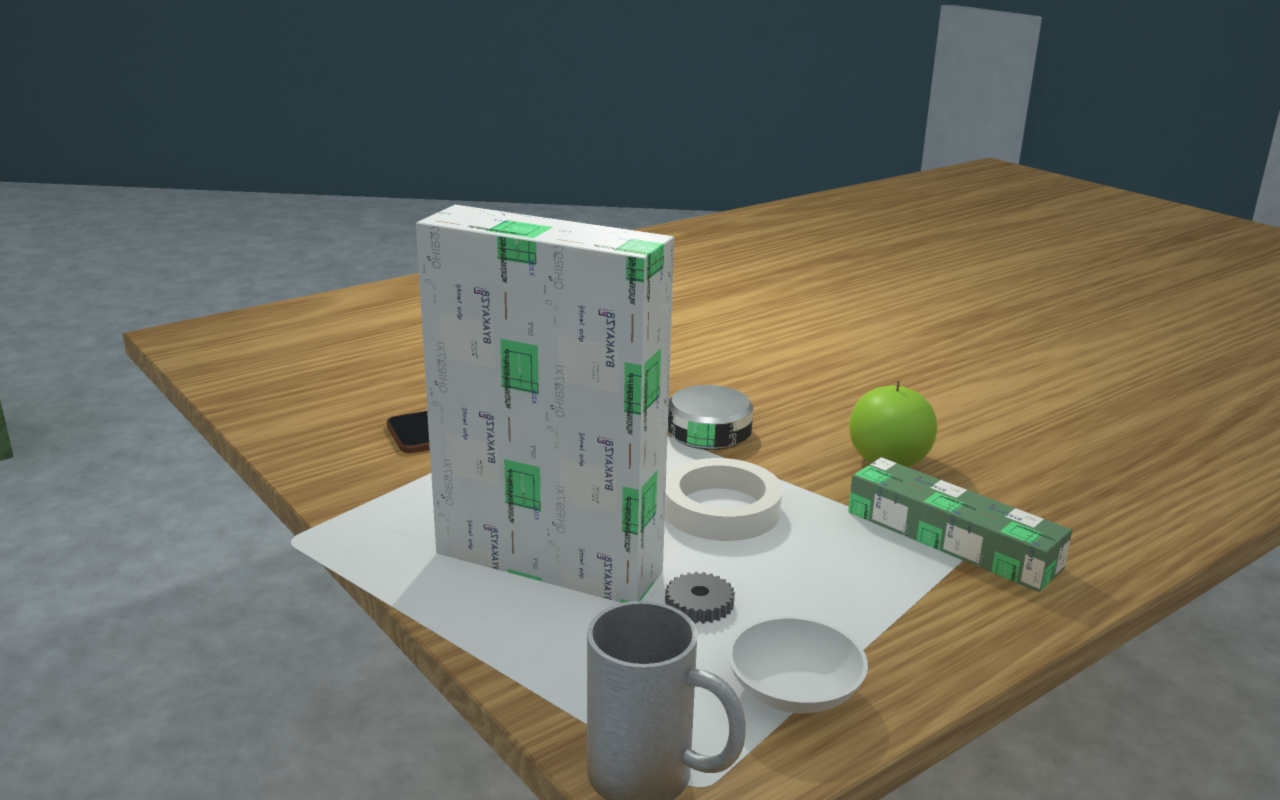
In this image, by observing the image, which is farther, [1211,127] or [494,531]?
[1211,127]

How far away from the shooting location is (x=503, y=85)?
402.8 centimetres

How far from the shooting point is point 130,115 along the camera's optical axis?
4.175m

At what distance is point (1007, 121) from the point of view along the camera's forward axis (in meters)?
3.718

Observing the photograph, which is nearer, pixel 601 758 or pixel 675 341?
pixel 601 758

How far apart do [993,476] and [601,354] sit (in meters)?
0.469

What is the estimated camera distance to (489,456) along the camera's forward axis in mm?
902

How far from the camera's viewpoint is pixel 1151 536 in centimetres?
101.3

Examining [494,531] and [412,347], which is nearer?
[494,531]

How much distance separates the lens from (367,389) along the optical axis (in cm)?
125.5

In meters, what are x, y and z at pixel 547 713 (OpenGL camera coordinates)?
(-0.062, -0.211, -0.789)

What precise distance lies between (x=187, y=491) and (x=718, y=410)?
4.912 ft

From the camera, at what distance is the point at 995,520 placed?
95.6 centimetres

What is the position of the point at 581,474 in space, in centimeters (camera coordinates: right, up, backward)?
(-4.4, -5.5, -87.3)

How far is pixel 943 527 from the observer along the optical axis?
0.974 m

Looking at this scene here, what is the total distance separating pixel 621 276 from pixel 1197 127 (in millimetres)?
3724

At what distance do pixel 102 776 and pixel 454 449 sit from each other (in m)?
1.002
